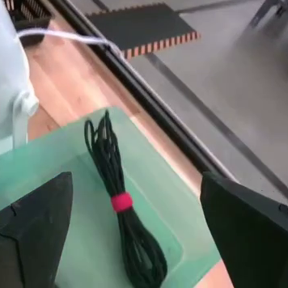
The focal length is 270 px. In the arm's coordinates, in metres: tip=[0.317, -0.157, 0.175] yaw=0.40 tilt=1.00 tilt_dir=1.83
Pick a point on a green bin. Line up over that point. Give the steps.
Green bin: at (184, 198)
Going straight down, the gripper lands at: (87, 268)
Error right in the picture ~ 0.118 m
Error up in the picture ~ 0.086 m
Picture right, in the arm's axes = (cos(yaw), sin(yaw)) = (cos(0.40), sin(0.40)) = (0.921, 0.389)
Picture up, in the arm's axes = (-sin(yaw), cos(yaw)) = (-0.389, 0.921)
Move = error right * picture right + error up * picture up = 0.118 * (0.921, 0.389) + 0.086 * (-0.389, 0.921) = (0.075, 0.125) m
Goal = tip + move = (0.317, -0.157) + (0.075, 0.125) = (0.392, -0.032) m
Distance to move = sqrt(0.075**2 + 0.125**2) = 0.146 m
Lined up before the move (within 0.02 m)? 0.146 >= 0.02, so no
